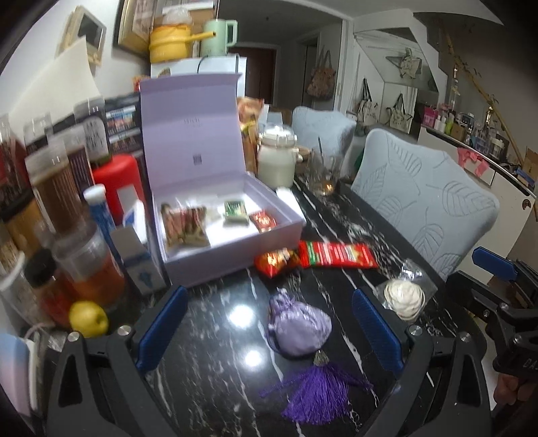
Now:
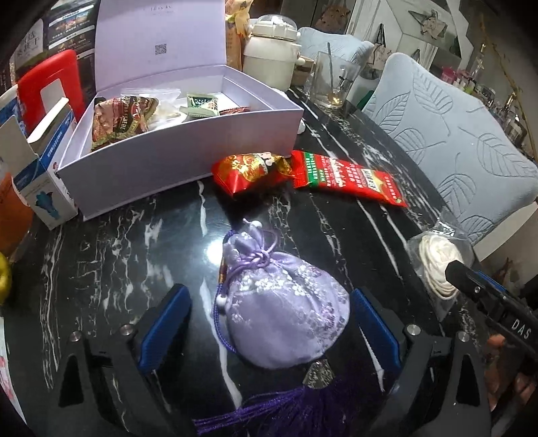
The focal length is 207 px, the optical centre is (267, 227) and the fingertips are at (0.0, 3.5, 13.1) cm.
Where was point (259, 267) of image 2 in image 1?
[288, 309]
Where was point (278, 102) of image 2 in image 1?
[287, 211]
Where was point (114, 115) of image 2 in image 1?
[182, 222]
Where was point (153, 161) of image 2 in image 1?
[221, 259]
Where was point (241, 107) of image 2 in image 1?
[262, 209]
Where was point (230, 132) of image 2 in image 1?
[263, 240]
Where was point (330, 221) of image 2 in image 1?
[324, 284]
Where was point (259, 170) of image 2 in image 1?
[282, 262]
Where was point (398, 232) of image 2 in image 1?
[369, 284]
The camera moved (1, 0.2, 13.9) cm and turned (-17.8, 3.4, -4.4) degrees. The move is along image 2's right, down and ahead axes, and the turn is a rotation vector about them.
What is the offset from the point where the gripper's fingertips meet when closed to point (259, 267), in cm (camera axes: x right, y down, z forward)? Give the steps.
In image 1: (288, 309)
Lens distortion: too large to triangulate
Depth by eye ≈ 9.9 cm
Right of the camera = (x − centre x) × depth ÷ focal length = (259 − 267) × 9.9 ÷ 207 = -0.4 cm
Down from the camera = (y − centre y) × depth ÷ focal length = (267 − 227) × 9.9 ÷ 207 = 1.9 cm
Offset = (right, down, depth) − fingertips = (-0.4, 1.9, 9.9) − (0.0, 3.5, 13.1) = (-0.4, -1.6, -3.2) cm
Between the fingers? no
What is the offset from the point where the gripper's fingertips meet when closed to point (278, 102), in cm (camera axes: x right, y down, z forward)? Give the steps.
In image 1: (287, 211)
Lens distortion: too large to triangulate
Depth by eye ≈ 20.0 cm
Right of the camera ≈ 1.2 cm
Down from the camera ≈ -13.9 cm
Offset = (right, down, depth) − fingertips = (1.2, -13.9, 20.0) − (0.0, 3.5, 13.1) = (1.2, -17.4, 6.9) cm
Between the fingers? no
